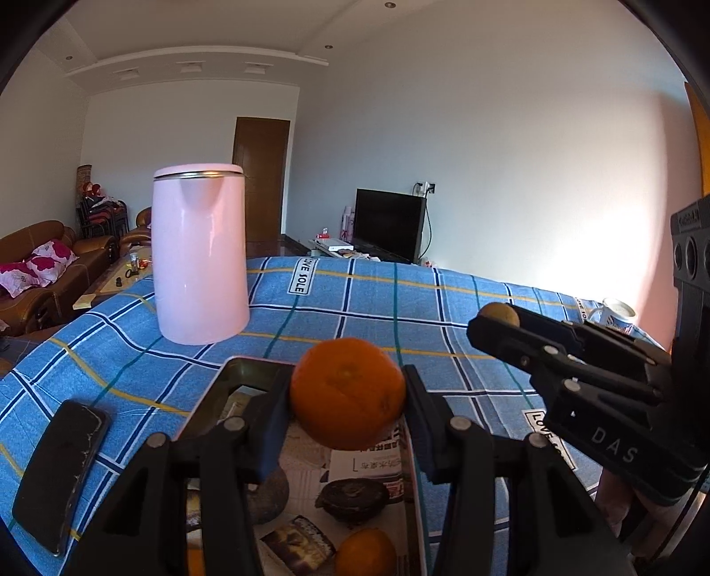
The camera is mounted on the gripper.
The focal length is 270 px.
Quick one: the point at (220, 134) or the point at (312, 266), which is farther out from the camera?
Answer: the point at (220, 134)
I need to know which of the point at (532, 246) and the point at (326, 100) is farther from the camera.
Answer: the point at (326, 100)
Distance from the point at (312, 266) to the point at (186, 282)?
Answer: 0.7 ft
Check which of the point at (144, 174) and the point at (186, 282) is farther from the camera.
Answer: the point at (144, 174)
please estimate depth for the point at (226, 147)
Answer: 10.8 ft
